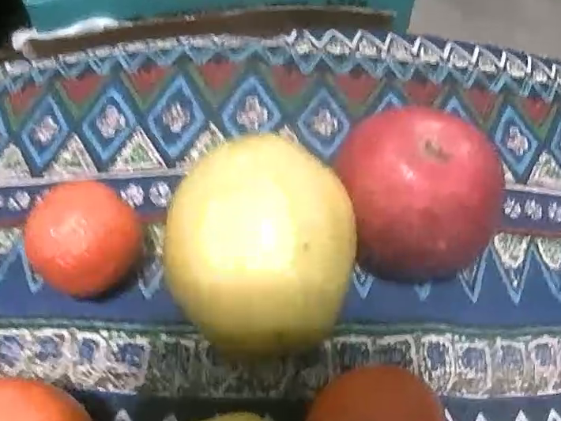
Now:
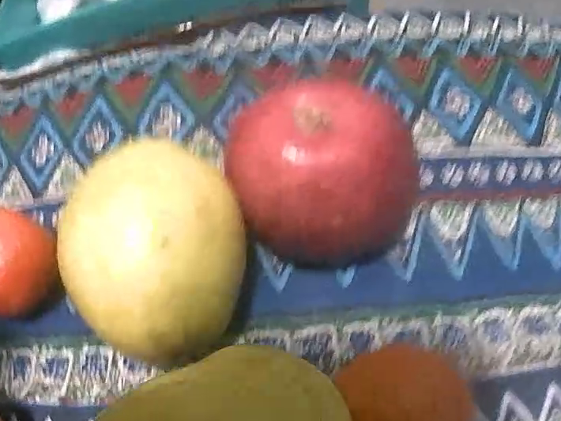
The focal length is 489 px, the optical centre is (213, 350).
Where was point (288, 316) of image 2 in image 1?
[372, 323]
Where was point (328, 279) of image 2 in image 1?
[407, 292]
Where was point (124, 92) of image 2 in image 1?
[207, 75]
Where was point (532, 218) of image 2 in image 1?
out of view
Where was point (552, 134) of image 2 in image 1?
out of view
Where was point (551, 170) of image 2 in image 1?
out of view
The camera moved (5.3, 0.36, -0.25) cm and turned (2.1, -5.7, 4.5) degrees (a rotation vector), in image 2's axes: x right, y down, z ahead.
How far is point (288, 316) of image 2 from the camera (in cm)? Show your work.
Match in image 1: (372, 323)
Lens distortion: too large to triangulate
Depth ≈ 18.6 cm
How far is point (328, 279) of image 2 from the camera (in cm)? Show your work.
Match in image 1: (407, 292)
Lens distortion: too large to triangulate
Depth ≈ 18.7 cm
